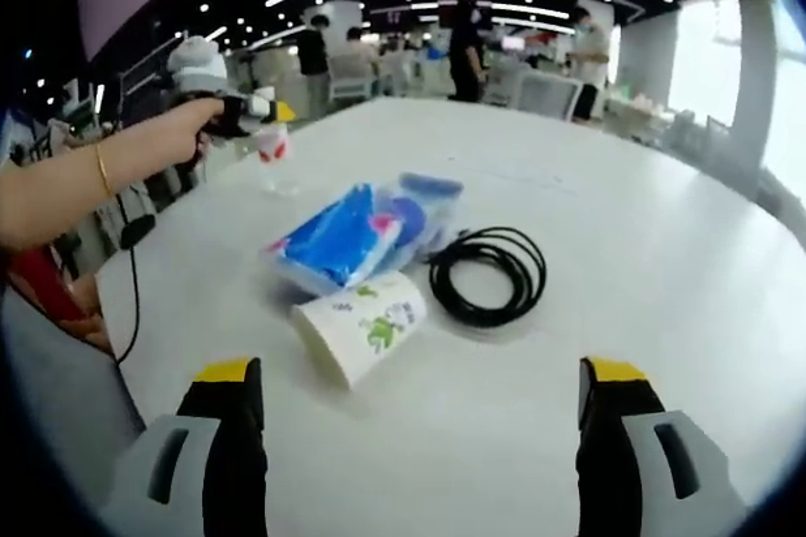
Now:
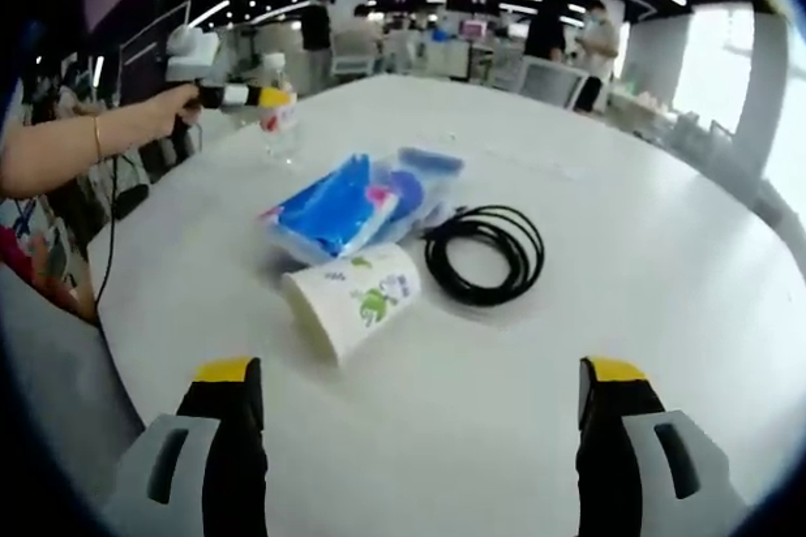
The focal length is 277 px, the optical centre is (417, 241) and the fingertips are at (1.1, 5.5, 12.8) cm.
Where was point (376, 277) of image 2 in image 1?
[382, 306]
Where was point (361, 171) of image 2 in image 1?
[364, 200]
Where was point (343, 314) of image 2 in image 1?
[352, 343]
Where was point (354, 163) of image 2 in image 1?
[356, 193]
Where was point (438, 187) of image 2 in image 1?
[439, 211]
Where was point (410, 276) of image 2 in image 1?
[414, 303]
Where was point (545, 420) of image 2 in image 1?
[552, 432]
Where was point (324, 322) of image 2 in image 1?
[334, 352]
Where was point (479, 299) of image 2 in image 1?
[483, 320]
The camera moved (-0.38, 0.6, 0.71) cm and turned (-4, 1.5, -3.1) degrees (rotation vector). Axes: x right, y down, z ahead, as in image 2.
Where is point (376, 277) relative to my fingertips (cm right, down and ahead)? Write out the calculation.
Match in image 1: (382, 306)
Lens distortion: small
Without the rotation = (382, 306) rotated by (4, -1.5, 3.1) degrees = (372, 284)
Shift in y = 284 - 277 = 7 px, too small to triangulate
Estimated depth ~ 17.1 cm
Right of the camera = (x - centre x) * depth / focal length = (376 - 417) * 17.1 / 277 = -2.5 cm
Down from the camera = (y - centre y) * depth / focal length = (277 - 241) * 17.1 / 277 = 2.2 cm
Offset = (right, down, depth) - fingertips = (-2.5, 2.2, 17.1) - (1.1, 5.5, 12.8) = (-3.6, -3.3, 4.3) cm
If I closed now, would that point be between the fingertips? no
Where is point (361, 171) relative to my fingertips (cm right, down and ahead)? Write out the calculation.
Match in image 1: (364, 200)
Lens distortion: small
Without the rotation = (364, 200) rotated by (4, -1.5, 3.1) degrees = (359, 177)
Shift in y = 177 - 171 = 6 px, too small to triangulate
Estimated depth ~ 27.6 cm
Right of the camera ~ -5.7 cm
Down from the camera ~ -7.2 cm
Offset = (right, down, depth) - fingertips = (-5.7, -7.2, 27.6) - (1.1, 5.5, 12.8) = (-6.8, -12.7, 14.8) cm
If I closed now, would that point be between the fingertips? no
